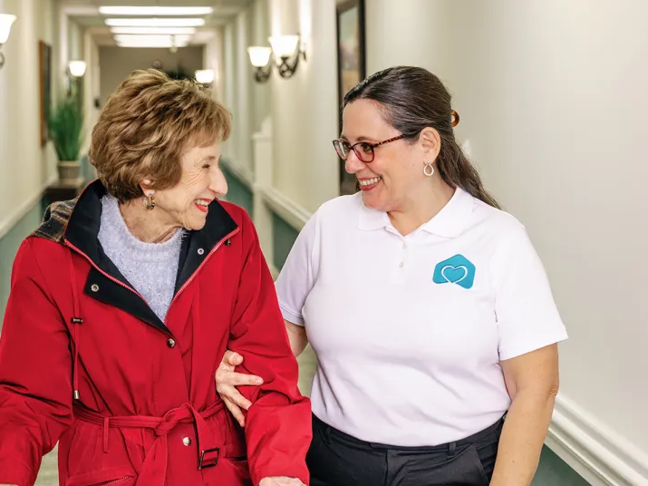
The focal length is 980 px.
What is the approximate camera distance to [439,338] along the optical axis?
2.05 meters

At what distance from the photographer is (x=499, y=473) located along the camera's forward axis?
2.03 meters

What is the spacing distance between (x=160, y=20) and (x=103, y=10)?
1761 millimetres

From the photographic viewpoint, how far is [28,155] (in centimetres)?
841

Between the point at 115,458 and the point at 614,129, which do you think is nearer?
the point at 115,458

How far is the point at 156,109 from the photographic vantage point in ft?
5.78

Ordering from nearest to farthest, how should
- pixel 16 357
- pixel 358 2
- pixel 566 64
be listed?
pixel 16 357, pixel 566 64, pixel 358 2

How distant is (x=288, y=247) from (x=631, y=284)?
6.48 metres

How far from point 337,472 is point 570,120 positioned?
1.21m

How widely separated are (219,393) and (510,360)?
61cm

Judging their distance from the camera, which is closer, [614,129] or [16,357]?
[16,357]

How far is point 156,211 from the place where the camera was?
188 centimetres

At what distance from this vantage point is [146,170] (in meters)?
1.78

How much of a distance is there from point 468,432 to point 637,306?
1.87 ft

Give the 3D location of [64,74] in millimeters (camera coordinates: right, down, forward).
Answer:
(-3361, -2181, 12628)

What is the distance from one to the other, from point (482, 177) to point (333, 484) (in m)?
1.69

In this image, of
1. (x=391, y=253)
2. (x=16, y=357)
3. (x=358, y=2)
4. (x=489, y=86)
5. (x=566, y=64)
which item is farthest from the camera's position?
(x=358, y=2)

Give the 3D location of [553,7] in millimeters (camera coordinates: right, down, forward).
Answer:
(659, -677, 2856)

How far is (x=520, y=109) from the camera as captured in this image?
3.14 metres

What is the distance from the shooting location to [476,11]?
12.0 feet

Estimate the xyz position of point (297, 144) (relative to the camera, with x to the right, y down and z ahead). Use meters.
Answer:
(-0.22, -0.83, 8.27)

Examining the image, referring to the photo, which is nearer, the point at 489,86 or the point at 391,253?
the point at 391,253

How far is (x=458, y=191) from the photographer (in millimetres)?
2205
